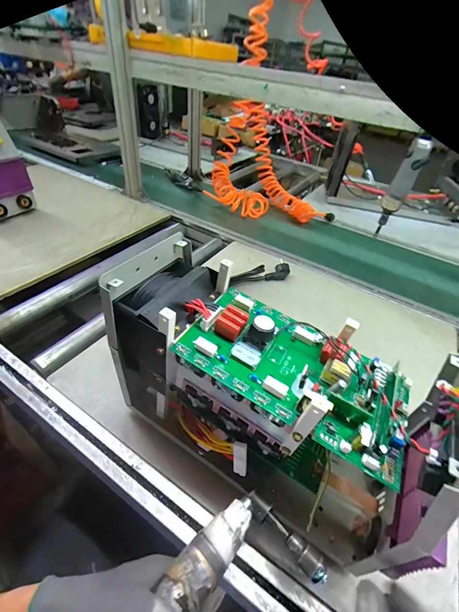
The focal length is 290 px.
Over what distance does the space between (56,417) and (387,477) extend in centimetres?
43.3

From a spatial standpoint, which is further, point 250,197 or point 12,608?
point 250,197

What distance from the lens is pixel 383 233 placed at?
1010 millimetres

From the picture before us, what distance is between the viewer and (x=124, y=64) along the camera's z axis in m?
0.79

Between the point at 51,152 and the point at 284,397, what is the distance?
4.206ft

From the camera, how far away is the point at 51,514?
0.90 metres

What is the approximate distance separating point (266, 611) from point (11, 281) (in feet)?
2.34

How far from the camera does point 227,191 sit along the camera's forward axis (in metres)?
1.01

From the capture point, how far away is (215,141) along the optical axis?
4.613ft

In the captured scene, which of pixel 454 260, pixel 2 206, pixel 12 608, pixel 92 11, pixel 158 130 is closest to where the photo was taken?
pixel 12 608

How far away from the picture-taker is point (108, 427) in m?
0.42

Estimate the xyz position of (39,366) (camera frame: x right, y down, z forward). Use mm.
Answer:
(-336, 107, 506)

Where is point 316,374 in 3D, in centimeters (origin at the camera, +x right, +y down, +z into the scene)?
(9.1, 7.2, 30.2)

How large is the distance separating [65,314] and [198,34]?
88.6cm

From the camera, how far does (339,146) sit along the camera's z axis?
115.9cm

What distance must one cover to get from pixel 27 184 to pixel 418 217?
53.90 inches

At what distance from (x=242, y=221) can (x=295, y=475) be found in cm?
82.1

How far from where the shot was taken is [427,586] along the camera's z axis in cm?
32.4

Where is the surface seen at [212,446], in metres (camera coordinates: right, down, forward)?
(-0.019, 0.159, 0.325)

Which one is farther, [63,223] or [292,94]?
[63,223]

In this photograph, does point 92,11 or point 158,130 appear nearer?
point 92,11

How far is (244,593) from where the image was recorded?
0.30 m

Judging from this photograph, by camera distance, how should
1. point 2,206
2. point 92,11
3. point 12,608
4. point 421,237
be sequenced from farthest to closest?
1. point 92,11
2. point 421,237
3. point 2,206
4. point 12,608
